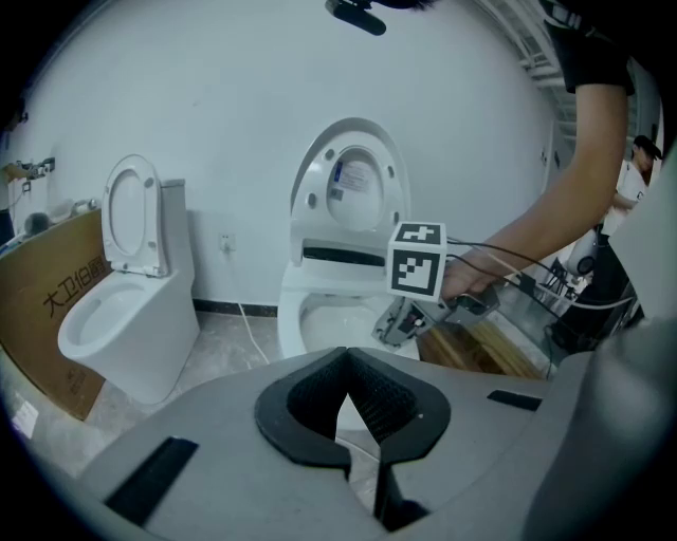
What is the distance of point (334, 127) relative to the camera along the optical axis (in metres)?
0.46

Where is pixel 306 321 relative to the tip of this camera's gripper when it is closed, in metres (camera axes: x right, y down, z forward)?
(-0.134, 0.129, 0.423)

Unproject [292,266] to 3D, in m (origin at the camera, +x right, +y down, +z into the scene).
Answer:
(-0.171, -0.009, 0.532)

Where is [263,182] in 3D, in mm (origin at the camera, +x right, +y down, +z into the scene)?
(-318, -354, 564)

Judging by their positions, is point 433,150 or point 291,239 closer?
point 291,239

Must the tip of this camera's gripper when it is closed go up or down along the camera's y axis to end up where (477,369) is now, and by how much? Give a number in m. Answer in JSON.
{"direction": "down", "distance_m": 0.501}

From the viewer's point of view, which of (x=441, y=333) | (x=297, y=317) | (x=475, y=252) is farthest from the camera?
(x=441, y=333)

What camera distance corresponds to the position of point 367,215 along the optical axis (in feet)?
1.93

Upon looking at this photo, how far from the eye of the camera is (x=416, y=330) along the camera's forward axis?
0.734 ft

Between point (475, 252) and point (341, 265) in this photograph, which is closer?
point (475, 252)

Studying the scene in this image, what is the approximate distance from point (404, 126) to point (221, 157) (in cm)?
78.7

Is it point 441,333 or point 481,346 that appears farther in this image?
point 441,333

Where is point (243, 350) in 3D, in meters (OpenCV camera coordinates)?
(-0.479, 0.395, 0.658)

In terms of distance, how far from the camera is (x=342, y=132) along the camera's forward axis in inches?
19.13

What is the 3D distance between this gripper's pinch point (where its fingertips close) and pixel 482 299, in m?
0.19

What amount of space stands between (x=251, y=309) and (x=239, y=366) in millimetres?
327

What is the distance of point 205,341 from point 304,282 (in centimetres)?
65.7

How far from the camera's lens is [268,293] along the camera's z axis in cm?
80.9

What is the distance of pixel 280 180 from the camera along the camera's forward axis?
0.58 meters

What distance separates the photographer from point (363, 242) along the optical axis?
538mm

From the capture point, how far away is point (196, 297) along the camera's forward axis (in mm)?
709

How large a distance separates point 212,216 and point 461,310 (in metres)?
0.87

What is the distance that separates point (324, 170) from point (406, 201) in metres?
0.32

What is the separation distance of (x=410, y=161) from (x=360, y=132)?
0.28 metres

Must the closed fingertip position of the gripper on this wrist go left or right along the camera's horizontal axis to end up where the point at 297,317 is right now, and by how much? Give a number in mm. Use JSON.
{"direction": "left", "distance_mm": 127}

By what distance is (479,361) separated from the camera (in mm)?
658

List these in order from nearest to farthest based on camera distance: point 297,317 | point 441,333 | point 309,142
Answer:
point 297,317, point 309,142, point 441,333
